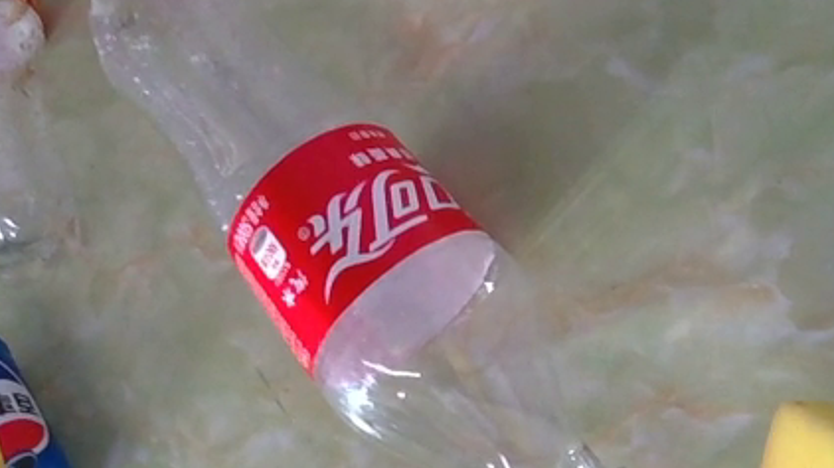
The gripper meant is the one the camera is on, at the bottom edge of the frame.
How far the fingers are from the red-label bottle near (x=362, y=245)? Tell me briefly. Around 0.101 meters, I'd say.
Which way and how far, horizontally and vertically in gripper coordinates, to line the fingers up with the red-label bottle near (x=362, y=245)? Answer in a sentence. Move the gripper 0.003 meters to the left and 0.031 meters down.
